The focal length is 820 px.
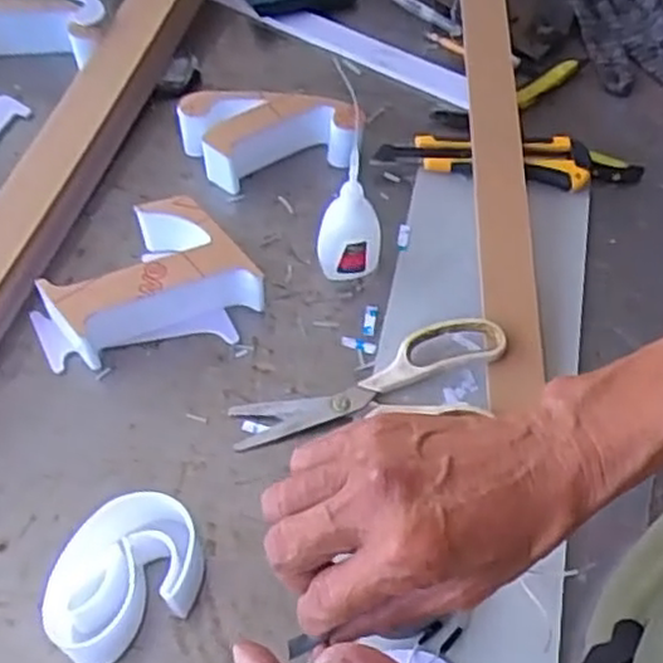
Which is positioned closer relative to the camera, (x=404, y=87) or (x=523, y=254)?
(x=523, y=254)

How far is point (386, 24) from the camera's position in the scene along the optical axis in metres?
0.75

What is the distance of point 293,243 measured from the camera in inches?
24.27

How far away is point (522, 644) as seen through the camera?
447 millimetres

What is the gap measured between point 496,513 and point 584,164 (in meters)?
0.42

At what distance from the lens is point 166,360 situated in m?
0.56

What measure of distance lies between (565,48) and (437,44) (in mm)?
115

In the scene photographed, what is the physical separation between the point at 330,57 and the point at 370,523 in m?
0.53

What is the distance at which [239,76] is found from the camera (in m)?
0.71

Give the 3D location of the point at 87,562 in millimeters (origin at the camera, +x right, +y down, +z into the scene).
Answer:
(-131, 125, 439)

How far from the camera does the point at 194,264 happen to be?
548 millimetres

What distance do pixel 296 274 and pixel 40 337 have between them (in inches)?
7.12

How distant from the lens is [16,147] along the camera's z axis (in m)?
0.65

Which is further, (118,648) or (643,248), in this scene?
(643,248)

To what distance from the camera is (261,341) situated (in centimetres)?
56.9

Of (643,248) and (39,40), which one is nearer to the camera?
(643,248)

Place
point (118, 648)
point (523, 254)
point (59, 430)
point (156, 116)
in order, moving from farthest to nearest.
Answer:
point (156, 116) → point (523, 254) → point (59, 430) → point (118, 648)

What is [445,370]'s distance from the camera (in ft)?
1.78

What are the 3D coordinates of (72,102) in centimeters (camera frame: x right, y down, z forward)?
(-20.1, -17.7, 65.8)

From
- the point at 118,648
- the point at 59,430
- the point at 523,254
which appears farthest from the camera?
the point at 523,254

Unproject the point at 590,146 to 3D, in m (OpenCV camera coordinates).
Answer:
(0.214, -0.152, 0.676)

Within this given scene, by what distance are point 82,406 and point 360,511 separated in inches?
11.46

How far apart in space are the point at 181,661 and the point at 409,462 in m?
0.22
